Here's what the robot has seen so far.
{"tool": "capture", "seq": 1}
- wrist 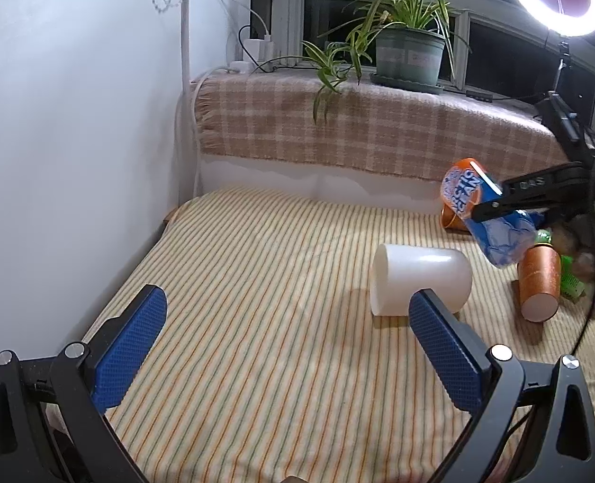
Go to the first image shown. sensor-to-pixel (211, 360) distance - 0.237 metres.
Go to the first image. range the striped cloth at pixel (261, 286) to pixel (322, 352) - 0.103 metres.
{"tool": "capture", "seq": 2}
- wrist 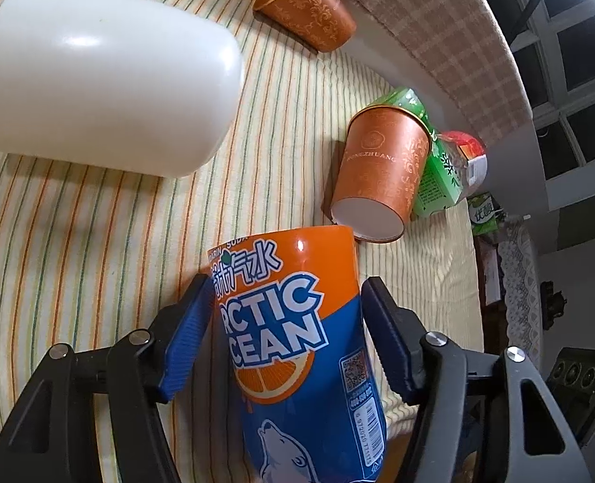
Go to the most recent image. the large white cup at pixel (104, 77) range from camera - 0.060 metres.
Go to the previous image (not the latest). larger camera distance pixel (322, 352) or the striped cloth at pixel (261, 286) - The striped cloth at pixel (261, 286).
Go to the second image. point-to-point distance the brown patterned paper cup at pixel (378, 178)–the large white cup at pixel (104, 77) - 0.153 metres.
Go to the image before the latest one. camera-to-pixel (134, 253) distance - 0.388 metres.
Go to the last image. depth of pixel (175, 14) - 0.072 metres.
